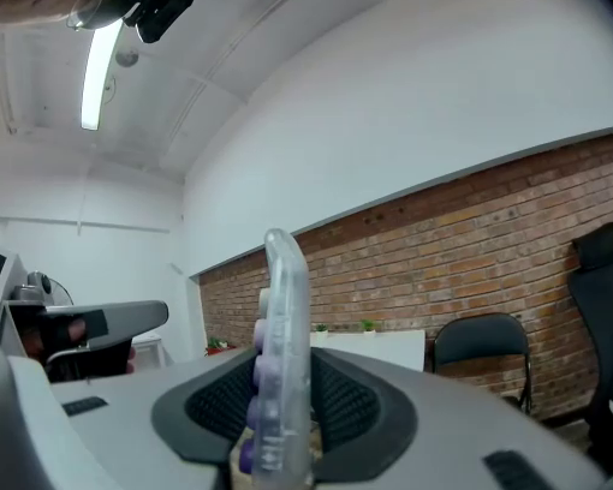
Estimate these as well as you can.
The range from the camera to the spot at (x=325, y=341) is 36 inches.
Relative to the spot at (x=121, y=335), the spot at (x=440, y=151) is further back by 24 inches.
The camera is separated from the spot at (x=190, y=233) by 83 inches.
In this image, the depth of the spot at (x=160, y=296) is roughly 72 inches.
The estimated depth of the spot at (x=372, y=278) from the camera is 38 inches.
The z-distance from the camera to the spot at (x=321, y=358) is 3 inches.
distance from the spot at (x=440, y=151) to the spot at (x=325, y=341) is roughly 43 inches
